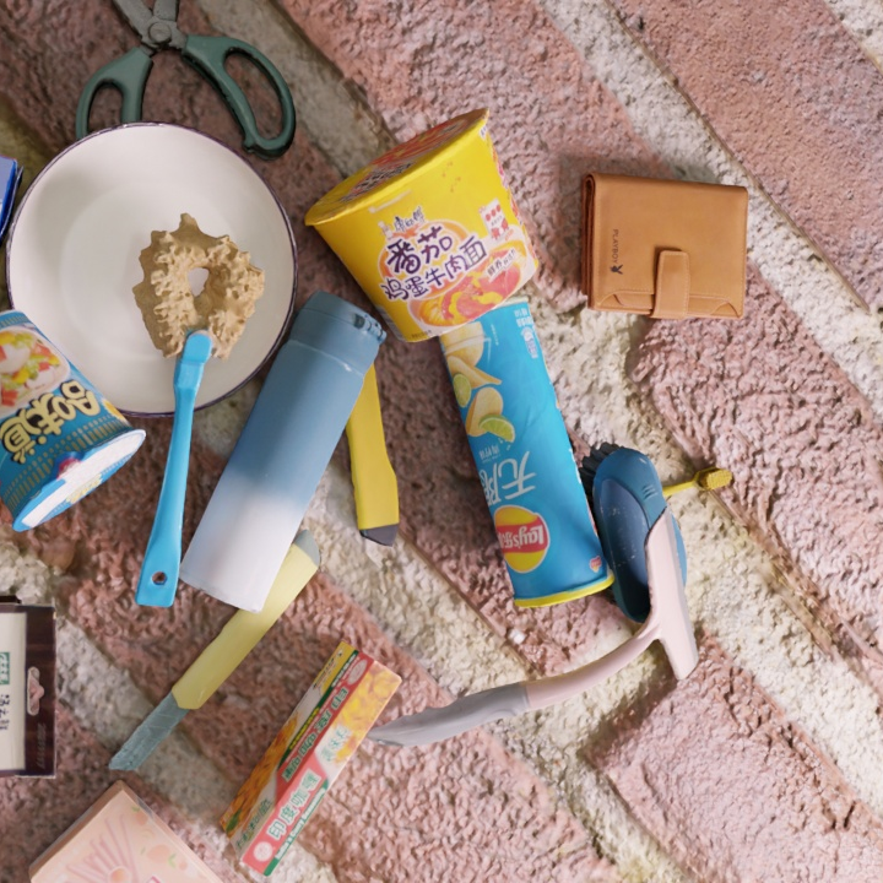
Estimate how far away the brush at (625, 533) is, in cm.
81.3
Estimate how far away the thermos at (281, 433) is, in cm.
76.5
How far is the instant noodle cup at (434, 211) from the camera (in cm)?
76.1
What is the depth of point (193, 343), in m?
0.701
